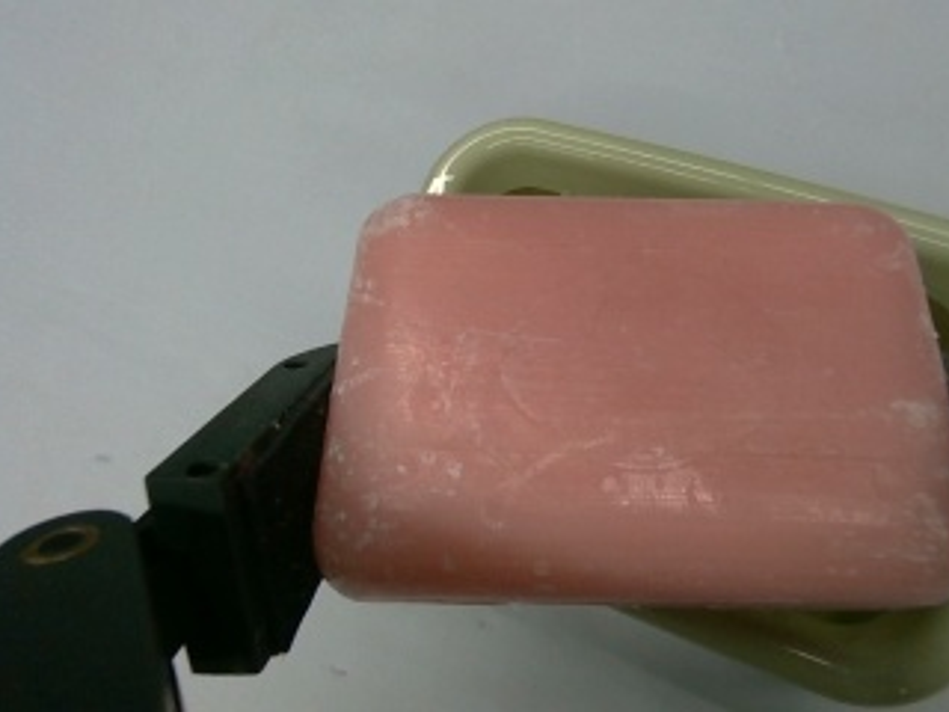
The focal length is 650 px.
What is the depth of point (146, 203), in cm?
19.2
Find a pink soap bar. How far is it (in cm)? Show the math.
Location: (645, 425)
Endpoints: (332, 396), (946, 407)
Span in pixels = √((946 − 332)² + (407 − 396)²) = 614 px
Physical span ≈ 7.2 cm
Distance = focal length × physical span / span in pixels = 650 × 7.2 / 614 = 7.6 cm
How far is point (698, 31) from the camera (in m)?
0.18
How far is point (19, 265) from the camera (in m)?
0.19
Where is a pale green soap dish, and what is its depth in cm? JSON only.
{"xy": [876, 660], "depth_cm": 10.3}
